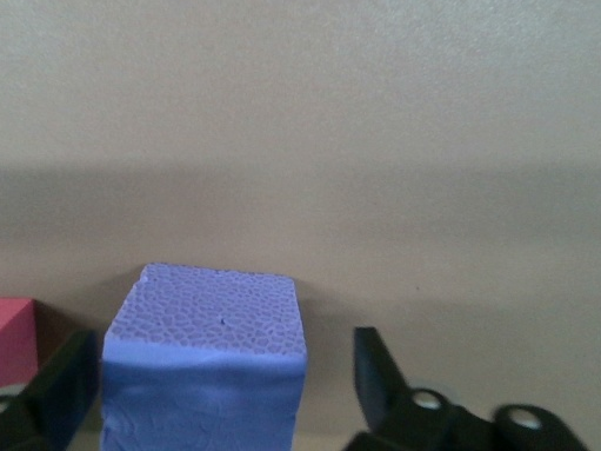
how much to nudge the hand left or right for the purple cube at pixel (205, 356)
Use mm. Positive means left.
4
